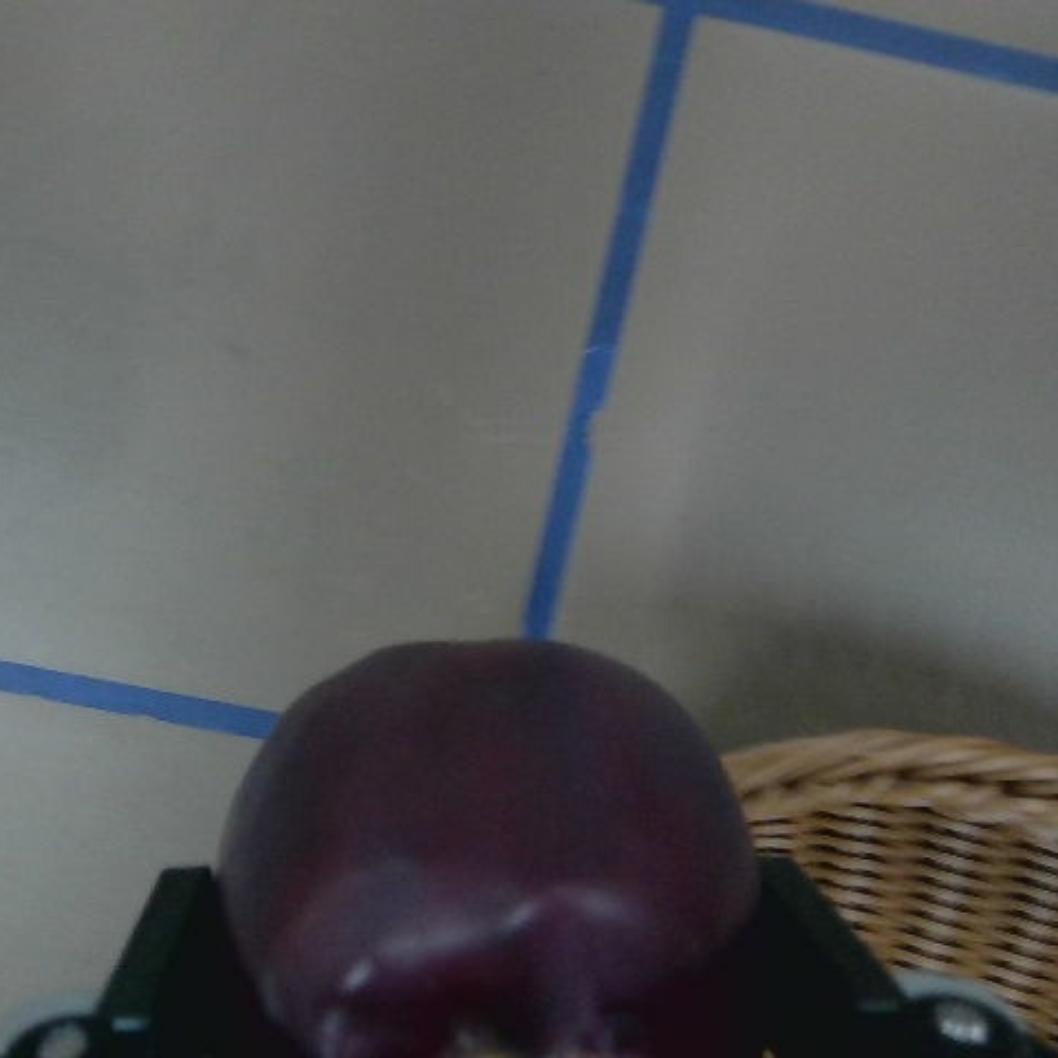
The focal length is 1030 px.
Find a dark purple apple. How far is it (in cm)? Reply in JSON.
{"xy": [488, 854], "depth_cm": 13.2}
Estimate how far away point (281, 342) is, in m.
0.307
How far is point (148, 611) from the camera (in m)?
0.319
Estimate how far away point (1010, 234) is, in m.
0.304
